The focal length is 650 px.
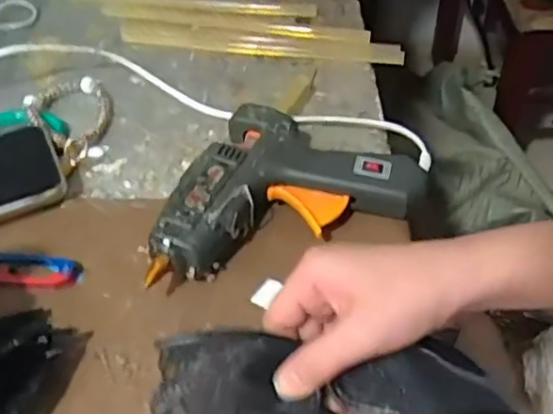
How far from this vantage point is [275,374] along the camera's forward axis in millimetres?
347

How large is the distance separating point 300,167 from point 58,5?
0.360 meters

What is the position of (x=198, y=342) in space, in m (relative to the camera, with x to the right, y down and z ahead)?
(-0.041, 0.073, 0.348)

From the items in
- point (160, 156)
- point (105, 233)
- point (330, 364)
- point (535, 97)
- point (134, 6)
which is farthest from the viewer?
point (535, 97)

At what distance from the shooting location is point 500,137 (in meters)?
1.231

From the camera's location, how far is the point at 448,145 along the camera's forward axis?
43.22 inches

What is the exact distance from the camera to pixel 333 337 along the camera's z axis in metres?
0.325

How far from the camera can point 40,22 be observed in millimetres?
682

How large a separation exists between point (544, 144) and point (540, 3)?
0.542m

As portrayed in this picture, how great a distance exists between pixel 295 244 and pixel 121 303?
128 millimetres

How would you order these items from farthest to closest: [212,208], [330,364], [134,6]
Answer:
[134,6], [212,208], [330,364]

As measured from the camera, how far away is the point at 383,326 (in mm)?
322

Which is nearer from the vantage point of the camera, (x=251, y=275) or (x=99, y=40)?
(x=251, y=275)

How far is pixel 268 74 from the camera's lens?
2.016 ft

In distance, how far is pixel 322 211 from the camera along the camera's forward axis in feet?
1.563

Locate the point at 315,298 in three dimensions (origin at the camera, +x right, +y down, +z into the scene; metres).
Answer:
(0.021, 0.050, 0.347)

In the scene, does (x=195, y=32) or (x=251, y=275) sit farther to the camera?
(x=195, y=32)

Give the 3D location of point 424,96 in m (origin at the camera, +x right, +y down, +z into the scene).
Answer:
(0.299, -0.222, 1.289)

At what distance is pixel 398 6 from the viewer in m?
1.561

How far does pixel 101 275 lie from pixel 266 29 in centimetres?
31.9

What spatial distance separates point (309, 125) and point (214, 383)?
0.904ft

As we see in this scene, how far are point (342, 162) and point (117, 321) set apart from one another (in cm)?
19.4
